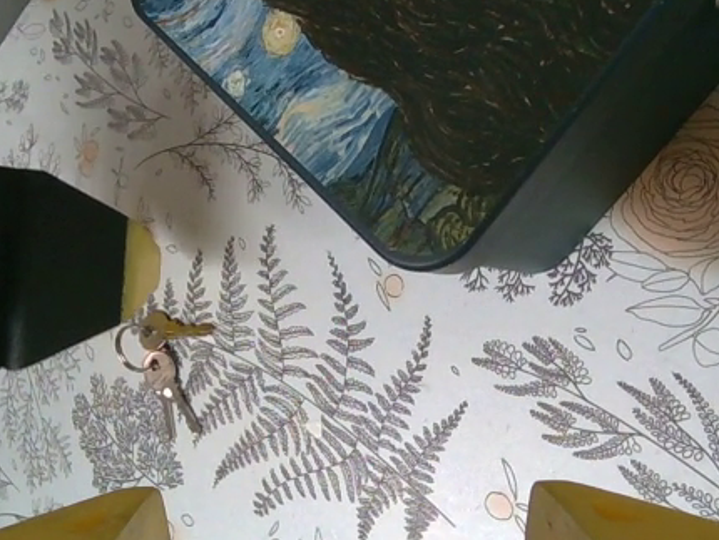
**Would you say pixel x=318, y=405 sits under 53 centimeters away from the camera? True or false?**
true

**distance camera pixel x=646, y=56
Round it.**
around 11 centimeters

**Depth check: is pixel x=35, y=152 in front of pixel x=562, y=380 from the camera's point of view? True or false?**
false

